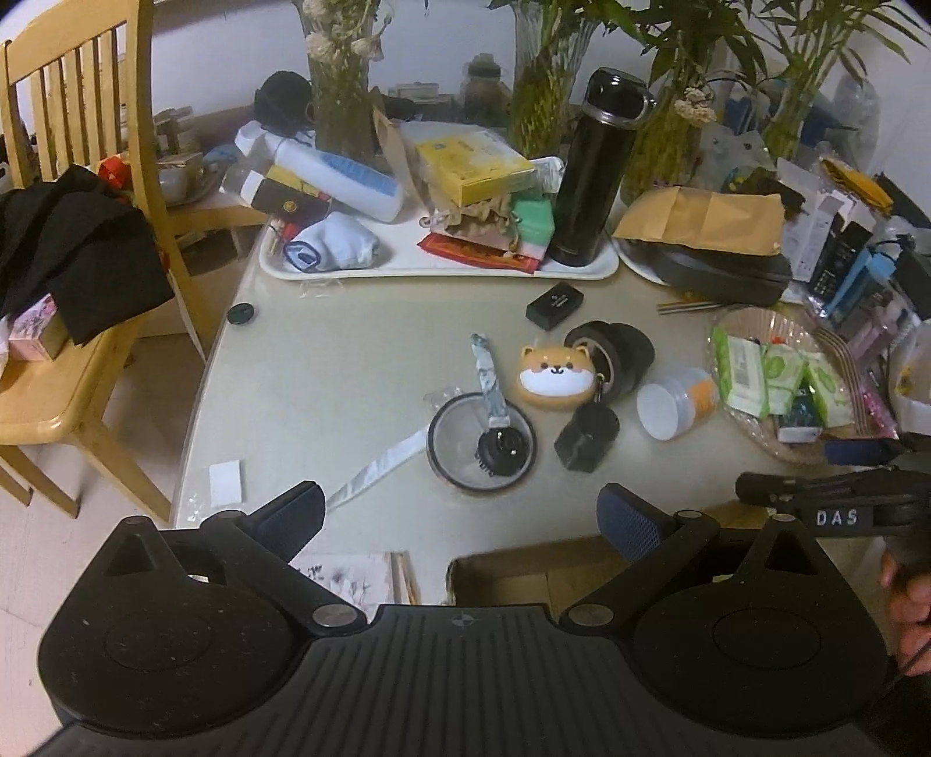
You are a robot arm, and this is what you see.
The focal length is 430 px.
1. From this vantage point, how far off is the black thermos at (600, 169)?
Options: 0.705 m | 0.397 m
0.397 m
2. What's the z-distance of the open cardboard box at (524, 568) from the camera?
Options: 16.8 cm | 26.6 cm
26.6 cm
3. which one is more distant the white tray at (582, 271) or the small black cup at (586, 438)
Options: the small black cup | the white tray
the white tray
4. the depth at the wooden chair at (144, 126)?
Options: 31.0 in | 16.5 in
16.5 in
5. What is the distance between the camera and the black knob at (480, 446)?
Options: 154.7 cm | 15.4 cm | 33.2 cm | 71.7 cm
33.2 cm
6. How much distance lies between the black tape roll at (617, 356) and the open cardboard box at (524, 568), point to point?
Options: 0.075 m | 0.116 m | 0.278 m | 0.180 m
0.180 m
